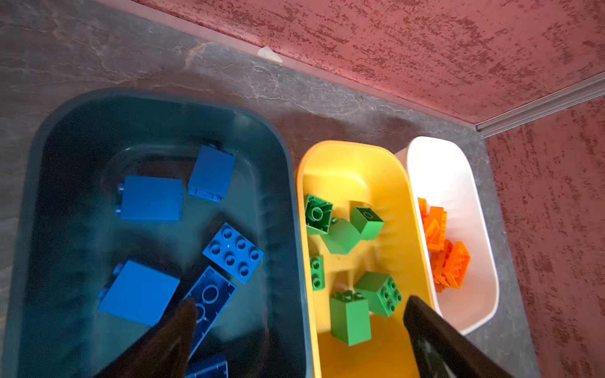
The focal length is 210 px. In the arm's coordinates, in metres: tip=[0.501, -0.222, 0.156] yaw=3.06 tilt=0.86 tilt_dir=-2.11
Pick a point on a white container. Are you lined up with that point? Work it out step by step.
White container: at (433, 160)
Where the gripper would land if it went straight down: (239, 281)
Error right in the picture ≈ 0.323 m
Error up in the picture ≈ 0.167 m
Picture right, in the arm's axes = (cos(yaw), sin(yaw)) = (cos(3.06), sin(3.06)) = (-0.997, 0.082)
Picture up, in the arm's axes = (-sin(yaw), cos(yaw)) = (-0.082, -0.997)
Move = error right × picture right + error up × picture up = 0.323 × (-0.997, 0.082) + 0.167 × (-0.082, -0.997) = (-0.336, -0.140) m
Goal = tip + move = (0.501, -0.222) + (-0.336, -0.140) = (0.165, -0.362) m
Distance to move = √((-0.336)² + (-0.140)²) = 0.364 m
Lined up (within 0.02 m)? 0.364 ≥ 0.02, so no
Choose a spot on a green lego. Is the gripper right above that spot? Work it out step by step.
Green lego: at (349, 310)
Where the gripper would land if it went straight down: (239, 281)
Error right in the picture ≈ 0.117 m
Error up in the picture ≈ -0.034 m
Picture right, in the arm's axes = (cos(yaw), sin(yaw)) = (cos(3.06), sin(3.06)) = (-0.997, 0.082)
Picture up, in the arm's axes = (-sin(yaw), cos(yaw)) = (-0.082, -0.997)
Move = error right × picture right + error up × picture up = 0.117 × (-0.997, 0.082) + (-0.034) × (-0.082, -0.997) = (-0.114, 0.043) m
Goal = tip + move = (0.501, -0.222) + (-0.114, 0.043) = (0.387, -0.179) m
Distance to move = √((-0.114)² + 0.043²) = 0.122 m
Lined up (within 0.02 m)? 0.122 ≥ 0.02, so no
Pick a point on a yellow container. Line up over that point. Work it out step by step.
Yellow container: at (351, 174)
Where the gripper would land if it went straight down: (239, 281)
Error right in the picture ≈ 0.151 m
Error up in the picture ≈ 0.123 m
Picture right, in the arm's axes = (cos(yaw), sin(yaw)) = (cos(3.06), sin(3.06)) = (-0.997, 0.082)
Picture up, in the arm's axes = (-sin(yaw), cos(yaw)) = (-0.082, -0.997)
Move = error right × picture right + error up × picture up = 0.151 × (-0.997, 0.082) + 0.123 × (-0.082, -0.997) = (-0.161, -0.110) m
Goal = tip + move = (0.501, -0.222) + (-0.161, -0.110) = (0.340, -0.332) m
Distance to move = √((-0.161)² + (-0.110)²) = 0.195 m
Already lined up (within 0.02 m)? 0.195 ≥ 0.02, so no
